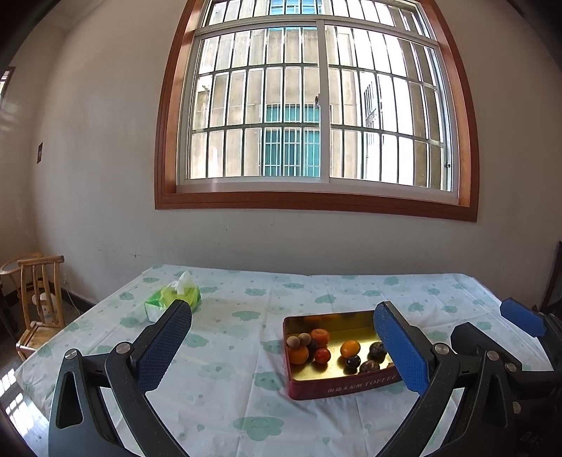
Are the camera and pixel 173,171 separated by more than 200 cm? Write 1 for yes and 0 for no.
Answer:
0
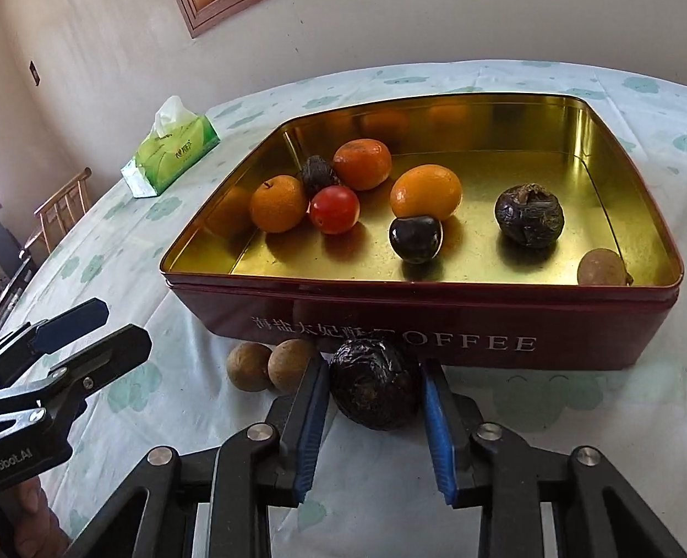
Are the camera and pixel 161,122 separated by more than 25 cm? Write 1 for yes and 0 for no.
Answer:
1
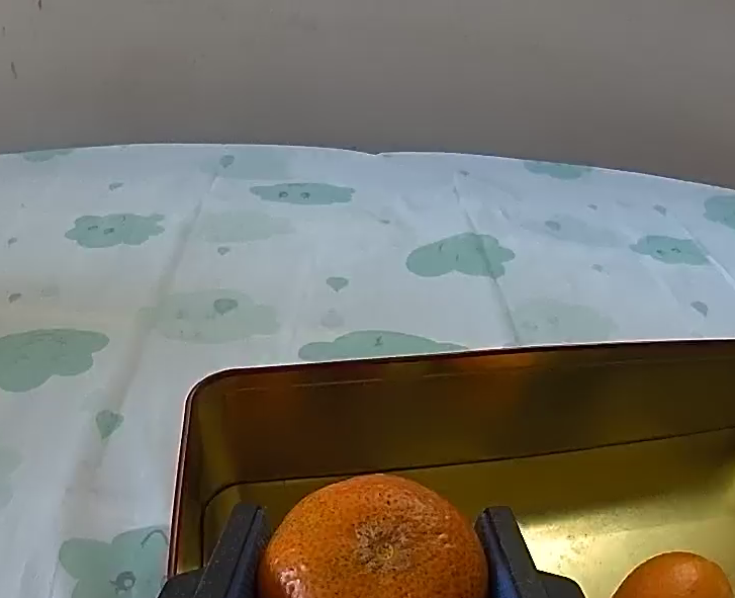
Are the camera and pixel 381,415 separated by more than 13 cm? Write 1 for yes and 0 for no.
Answer:
1
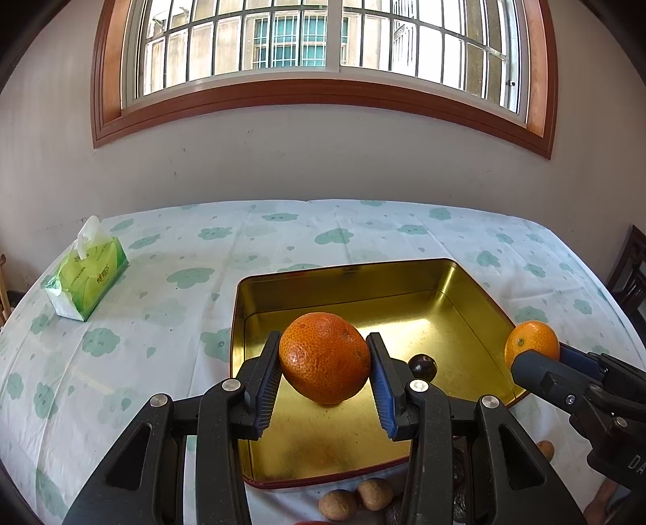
Are the camera and pixel 363,253 separated by more than 28 cm? Write 1 for yes and 0 for no.
Answer:
1
